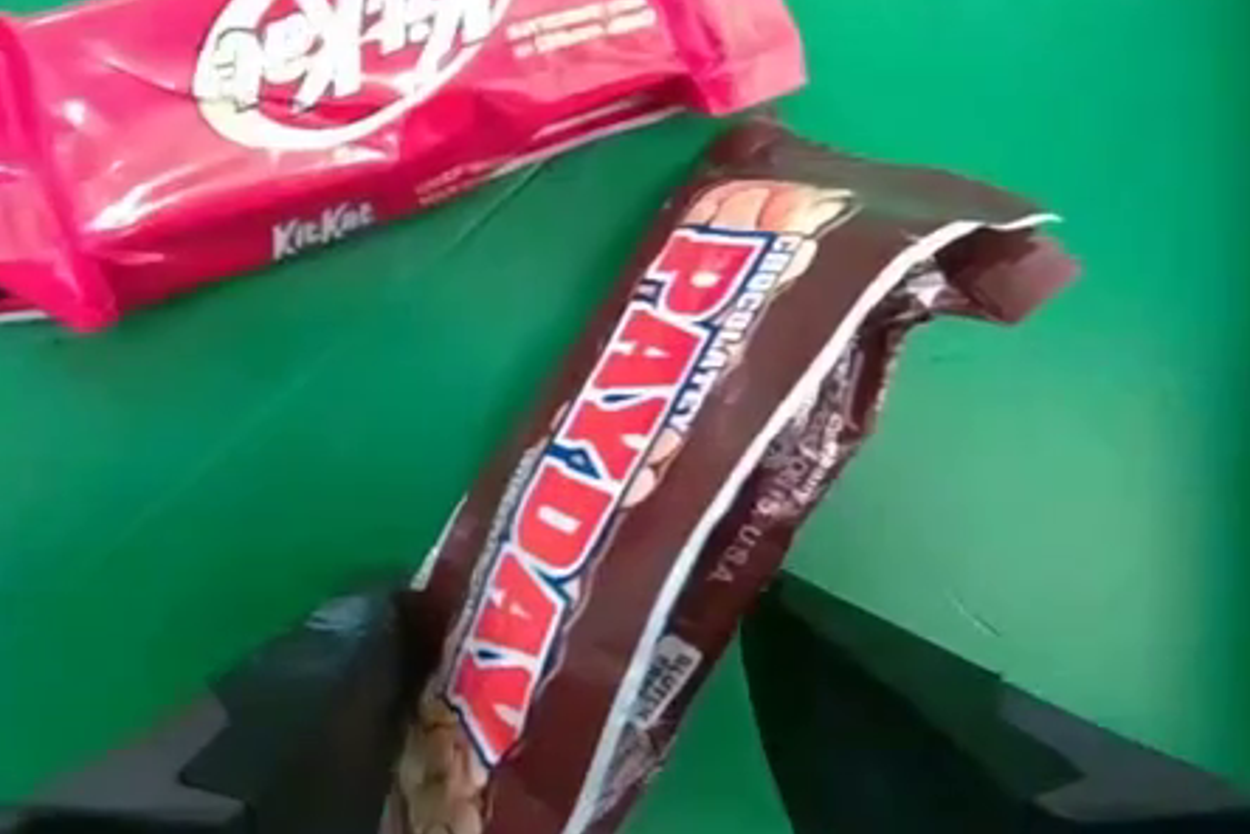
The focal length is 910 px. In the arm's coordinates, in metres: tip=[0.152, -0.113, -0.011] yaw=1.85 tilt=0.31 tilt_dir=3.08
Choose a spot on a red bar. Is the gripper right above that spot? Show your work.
Red bar: at (358, 91)
Going straight down, the gripper lands at: (597, 617)
Offset right in the picture ≈ -0.026 m
Offset up in the picture ≈ 0.056 m
Picture right, in the arm's axes = (cos(yaw), sin(yaw)) = (cos(1.85), sin(1.85)) = (-0.276, 0.961)
Picture up, in the arm's axes = (-sin(yaw), cos(yaw)) = (-0.961, -0.276)
Move = offset right × picture right + offset up × picture up = -0.026 × (-0.276, 0.961) + 0.056 × (-0.961, -0.276) = (-0.047, -0.040) m
New position = tip + move = (0.152, -0.113) + (-0.047, -0.040) = (0.105, -0.153) m
Length of the move = √((-0.047)² + (-0.040)²) = 0.062 m
Lined up (within 0.02 m)? 0.062 ≥ 0.02, so no
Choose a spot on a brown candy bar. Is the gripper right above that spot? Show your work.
Brown candy bar: at (696, 443)
Going straight down, the gripper lands at: (597, 617)
Offset right in the picture ≈ 0.004 m
Offset up in the picture ≈ 0.022 m
Picture right, in the arm's axes = (cos(yaw), sin(yaw)) = (cos(1.85), sin(1.85)) = (-0.276, 0.961)
Picture up, in the arm's axes = (-sin(yaw), cos(yaw)) = (-0.961, -0.276)
Move = offset right × picture right + offset up × picture up = 0.004 × (-0.276, 0.961) + 0.022 × (-0.961, -0.276) = (-0.022, -0.002) m
New position = tip + move = (0.152, -0.113) + (-0.022, -0.002) = (0.130, -0.115) m
Length of the move = √((-0.022)² + (-0.002)²) = 0.022 m
Lined up (within 0.02 m)? 0.022 ≥ 0.02, so no
